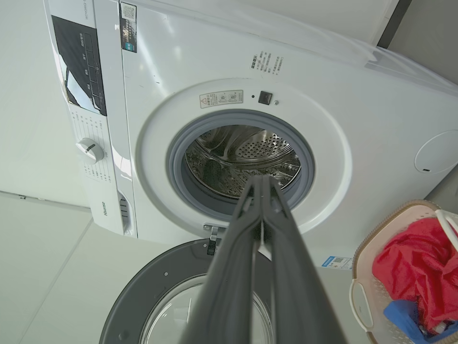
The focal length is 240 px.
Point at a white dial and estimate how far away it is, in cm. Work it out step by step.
Pixel: (89, 149)
Endpoints: (83, 139), (96, 161)
Size in the image = sqrt((96 - 83)^2 + (161 - 139)^2) = 26 px
Actual size: about 5.2 cm
Depth = focal length * actual size / size in the image = 240 * 5.2 / 26 = 48.0 cm
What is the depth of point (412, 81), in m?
0.400
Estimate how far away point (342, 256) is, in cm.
74.2
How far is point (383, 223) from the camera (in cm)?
53.4
